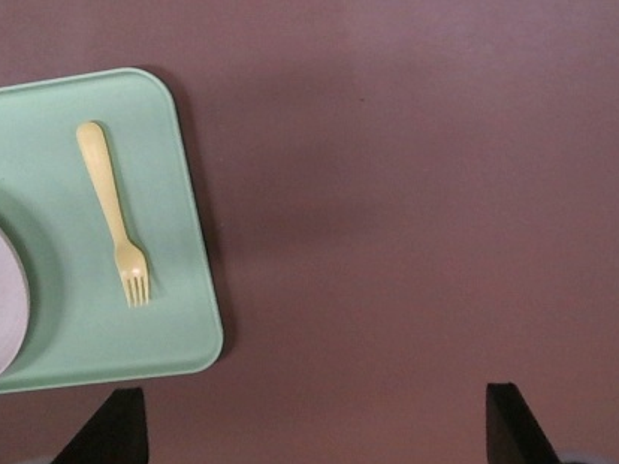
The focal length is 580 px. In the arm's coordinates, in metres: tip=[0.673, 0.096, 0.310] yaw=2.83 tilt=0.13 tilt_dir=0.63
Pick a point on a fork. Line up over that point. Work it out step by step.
Fork: pixel (130, 261)
Spot straight below the gripper: (366, 171)
Error right in the image ≈ -0.201 m
Error up in the image ≈ -0.075 m
Image right, in the arm's axes = (cos(yaw), sin(yaw)) = (cos(2.83), sin(2.83)) = (-0.952, 0.307)
Image up, in the arm's axes = (-sin(yaw), cos(yaw)) = (-0.307, -0.952)
Move = error right × image right + error up × image up = -0.201 × (-0.952, 0.307) + (-0.075) × (-0.307, -0.952) = (0.214, 0.010) m
Goal = tip + move = (0.673, 0.096) + (0.214, 0.010) = (0.887, 0.106) m
Distance to move = √(0.214² + 0.010²) = 0.214 m
Lined up to begin with (within 0.02 m)? 0.214 ≥ 0.02, so no
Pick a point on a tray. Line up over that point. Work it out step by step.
Tray: pixel (0, 148)
Spot straight below the gripper: (366, 171)
Error right in the image ≈ -0.302 m
Error up in the image ≈ 0.021 m
Image right, in the arm's axes = (cos(yaw), sin(yaw)) = (cos(2.83), sin(2.83)) = (-0.952, 0.307)
Image up, in the arm's axes = (-sin(yaw), cos(yaw)) = (-0.307, -0.952)
Move = error right × image right + error up × image up = -0.302 × (-0.952, 0.307) + 0.021 × (-0.307, -0.952) = (0.281, -0.113) m
Goal = tip + move = (0.673, 0.096) + (0.281, -0.113) = (0.954, -0.017) m
Distance to move = √(0.281² + (-0.113)²) = 0.303 m
Lined up to begin with (within 0.02 m)? 0.303 ≥ 0.02, so no
